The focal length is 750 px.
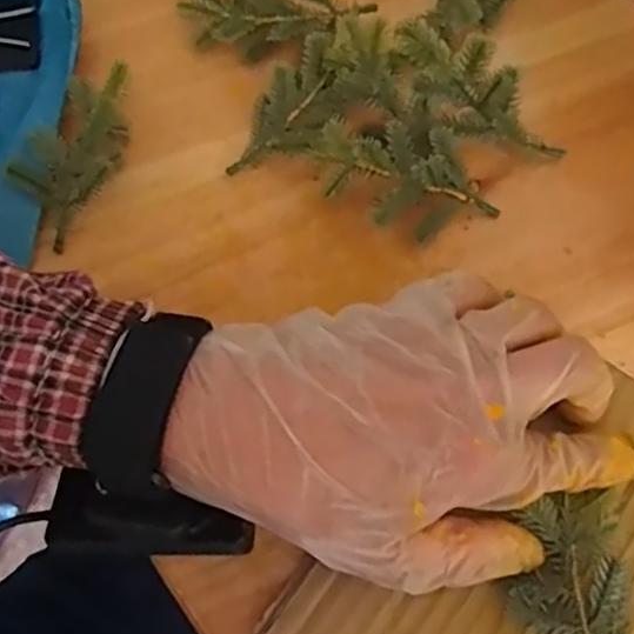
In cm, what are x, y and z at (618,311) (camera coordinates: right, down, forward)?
(12.9, -0.3, 32.7)

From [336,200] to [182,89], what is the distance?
0.10m

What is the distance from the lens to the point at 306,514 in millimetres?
230

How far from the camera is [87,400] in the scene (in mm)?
225

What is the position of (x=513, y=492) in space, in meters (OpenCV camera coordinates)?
(0.065, 0.058, 0.252)

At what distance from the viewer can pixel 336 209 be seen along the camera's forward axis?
0.34 m

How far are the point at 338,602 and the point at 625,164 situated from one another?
236 millimetres

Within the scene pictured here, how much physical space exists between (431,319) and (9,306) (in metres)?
0.14

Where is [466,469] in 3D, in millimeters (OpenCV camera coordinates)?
(46, 47, 236)

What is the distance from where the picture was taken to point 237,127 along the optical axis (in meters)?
0.35

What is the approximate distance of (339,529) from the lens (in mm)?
232

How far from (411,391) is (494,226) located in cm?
12.5

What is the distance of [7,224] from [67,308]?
11.1cm

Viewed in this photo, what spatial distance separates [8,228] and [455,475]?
0.22m

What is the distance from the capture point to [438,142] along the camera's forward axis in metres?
0.33

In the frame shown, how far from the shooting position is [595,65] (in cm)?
37.1

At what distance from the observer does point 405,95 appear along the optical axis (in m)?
0.33

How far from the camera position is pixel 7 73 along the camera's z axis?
0.36 metres
